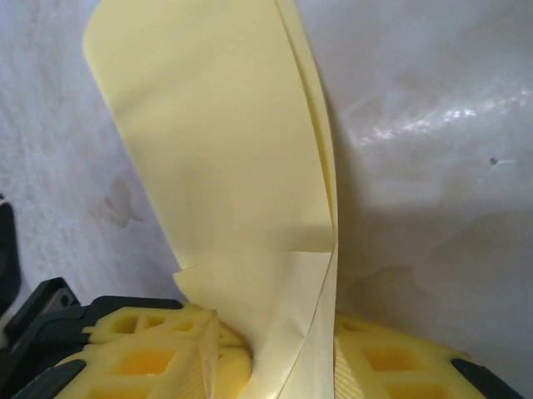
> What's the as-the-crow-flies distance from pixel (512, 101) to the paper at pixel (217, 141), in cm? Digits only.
8.1
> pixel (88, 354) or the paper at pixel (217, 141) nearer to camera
pixel (88, 354)
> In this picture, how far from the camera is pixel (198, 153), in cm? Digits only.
12.0
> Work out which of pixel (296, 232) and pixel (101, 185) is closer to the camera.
pixel (296, 232)
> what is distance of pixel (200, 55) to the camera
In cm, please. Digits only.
10.4
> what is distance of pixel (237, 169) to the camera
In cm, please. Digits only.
10.9
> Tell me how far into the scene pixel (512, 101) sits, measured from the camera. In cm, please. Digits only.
5.6
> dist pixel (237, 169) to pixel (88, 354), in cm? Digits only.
6.5
